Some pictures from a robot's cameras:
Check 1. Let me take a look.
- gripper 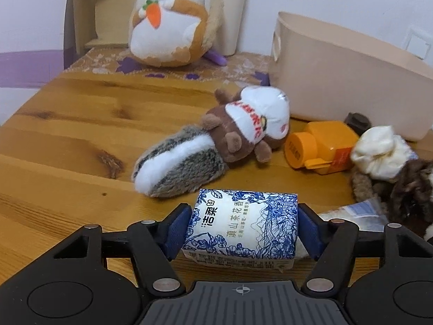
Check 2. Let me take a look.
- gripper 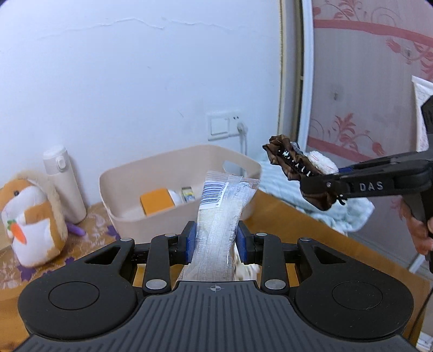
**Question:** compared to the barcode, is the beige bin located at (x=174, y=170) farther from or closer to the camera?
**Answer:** farther

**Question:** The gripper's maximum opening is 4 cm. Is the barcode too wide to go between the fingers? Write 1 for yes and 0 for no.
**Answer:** 0

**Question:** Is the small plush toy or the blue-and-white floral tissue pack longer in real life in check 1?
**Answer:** small plush toy

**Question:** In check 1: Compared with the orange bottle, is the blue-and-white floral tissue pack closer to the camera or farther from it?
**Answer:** closer

